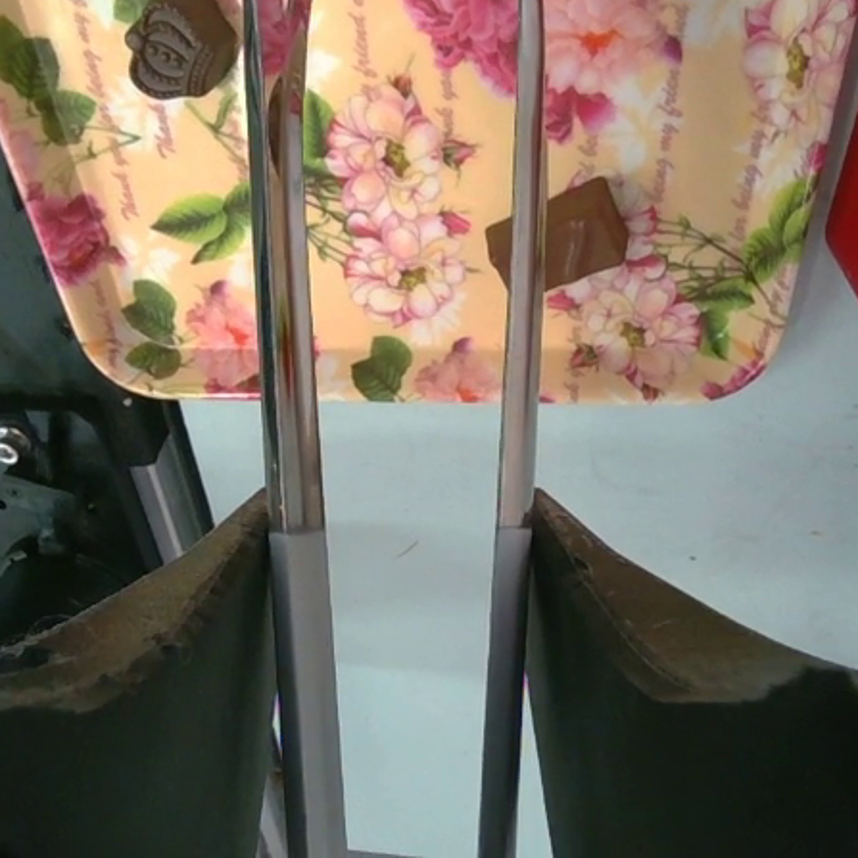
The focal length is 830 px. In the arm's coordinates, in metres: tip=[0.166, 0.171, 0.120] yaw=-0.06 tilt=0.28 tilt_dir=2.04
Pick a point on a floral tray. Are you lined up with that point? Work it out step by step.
Floral tray: pixel (697, 22)
Where the gripper would land: (455, 228)
Gap right in the picture ≈ 0.057 m
Gap up in the picture ≈ 0.058 m
Picture right, in the arm's axes = (cos(yaw), sin(yaw)) = (cos(-0.06), sin(-0.06)) = (0.998, -0.060)
Picture up, in the arm's axes = (-sin(yaw), cos(yaw)) = (0.060, 0.998)
Move = gap right * picture right + gap up * picture up = 0.057 * (0.998, -0.060) + 0.058 * (0.060, 0.998) = (0.060, 0.054) m
New position = tip + move = (0.166, 0.171) + (0.060, 0.054) = (0.226, 0.225) m
Length of the move = sqrt(0.060^2 + 0.054^2) = 0.081 m
Lined up (within 0.02 m)? 0.081 >= 0.02, so no
